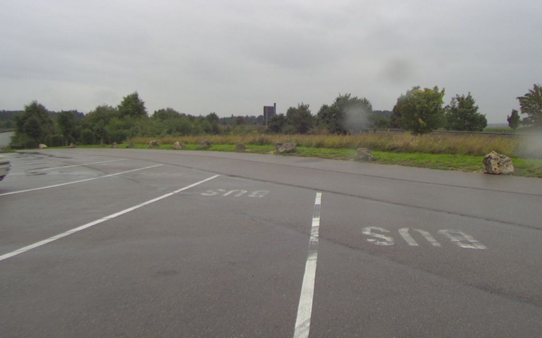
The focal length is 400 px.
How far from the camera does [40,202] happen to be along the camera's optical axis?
321 inches

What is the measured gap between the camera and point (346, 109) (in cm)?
6395

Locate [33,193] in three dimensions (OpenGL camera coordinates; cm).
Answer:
(-532, -52, -915)

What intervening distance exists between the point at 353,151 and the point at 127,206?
13793 mm

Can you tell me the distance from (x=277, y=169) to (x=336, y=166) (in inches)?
88.9

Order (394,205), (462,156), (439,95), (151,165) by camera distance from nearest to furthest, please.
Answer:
(394,205) → (462,156) → (151,165) → (439,95)

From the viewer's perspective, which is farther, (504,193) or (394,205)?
(504,193)

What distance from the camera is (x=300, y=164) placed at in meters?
16.0

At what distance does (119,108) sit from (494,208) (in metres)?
80.1

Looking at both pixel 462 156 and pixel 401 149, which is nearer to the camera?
pixel 462 156

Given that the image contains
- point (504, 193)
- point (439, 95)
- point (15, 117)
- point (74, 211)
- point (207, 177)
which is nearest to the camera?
point (74, 211)

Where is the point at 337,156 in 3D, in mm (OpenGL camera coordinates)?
(3111, 554, -18585)

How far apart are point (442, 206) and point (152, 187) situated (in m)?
6.97

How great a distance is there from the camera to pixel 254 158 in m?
19.5

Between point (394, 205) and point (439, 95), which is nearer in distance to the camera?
point (394, 205)

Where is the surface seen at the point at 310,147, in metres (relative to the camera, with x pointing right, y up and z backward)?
(2.27, 1.18, -22.65)

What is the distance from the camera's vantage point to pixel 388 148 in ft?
64.5

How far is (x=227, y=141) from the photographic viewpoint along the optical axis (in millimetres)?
32333

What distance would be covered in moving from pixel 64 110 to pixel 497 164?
62596 millimetres

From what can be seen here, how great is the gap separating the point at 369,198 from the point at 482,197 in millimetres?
2486

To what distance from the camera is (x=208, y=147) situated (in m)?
29.6

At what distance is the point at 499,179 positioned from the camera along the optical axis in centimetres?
1151

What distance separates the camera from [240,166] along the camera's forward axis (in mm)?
16004
